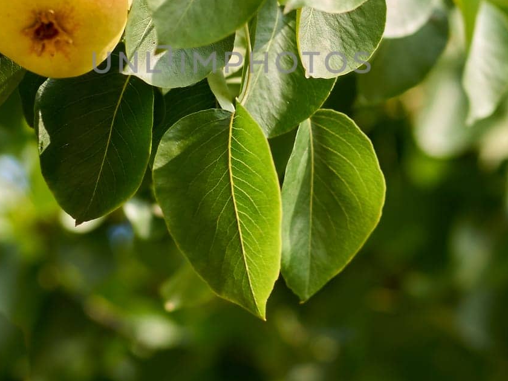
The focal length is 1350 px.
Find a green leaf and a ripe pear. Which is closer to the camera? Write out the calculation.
Green leaf: pixel (222, 203), depth ≈ 54.3 cm
Ripe pear: pixel (50, 0), depth ≈ 48.9 cm
Compare the depths: 48.9 < 54.3
Closer to the camera: ripe pear
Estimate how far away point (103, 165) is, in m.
0.548
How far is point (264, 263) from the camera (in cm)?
53.5
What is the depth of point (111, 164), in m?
0.549
